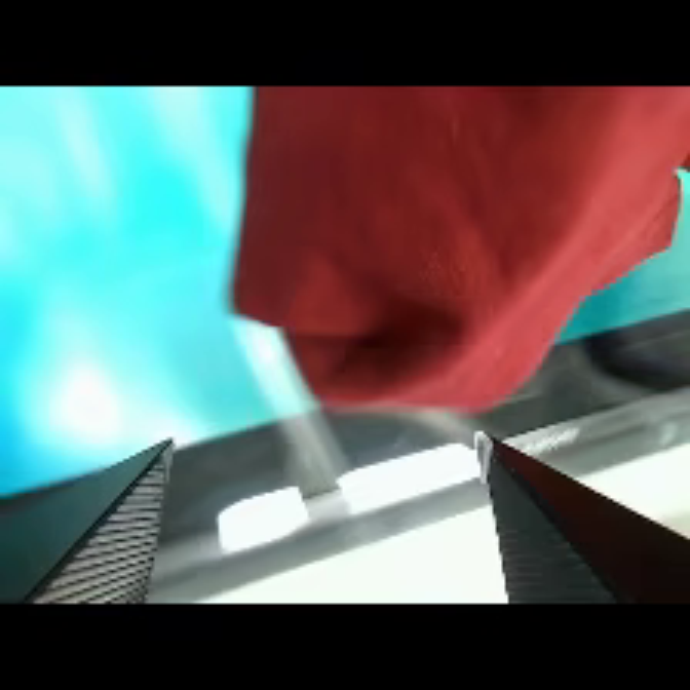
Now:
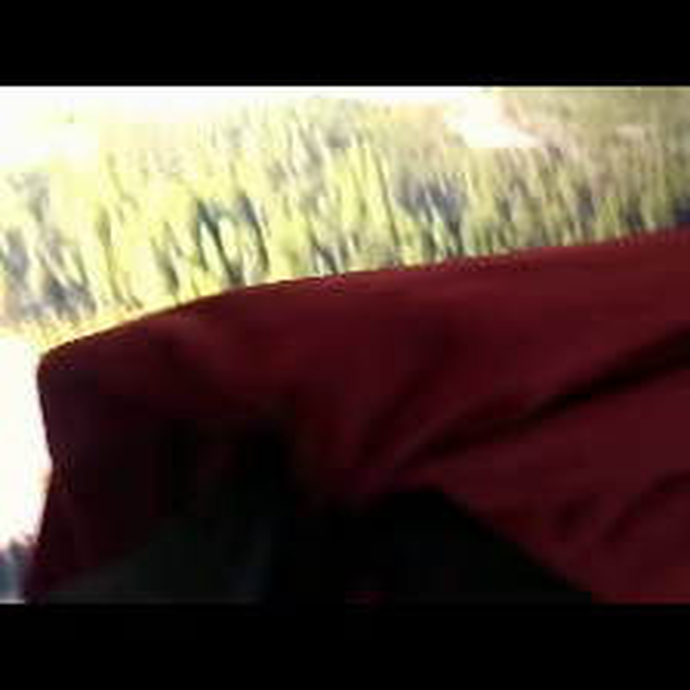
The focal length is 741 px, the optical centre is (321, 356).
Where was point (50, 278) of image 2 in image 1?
out of view
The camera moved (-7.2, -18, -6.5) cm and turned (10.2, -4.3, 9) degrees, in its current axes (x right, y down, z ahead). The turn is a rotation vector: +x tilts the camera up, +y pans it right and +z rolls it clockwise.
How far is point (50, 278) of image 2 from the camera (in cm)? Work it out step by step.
In image 1: out of view, so can't triangulate
Depth ≈ 22.3 cm
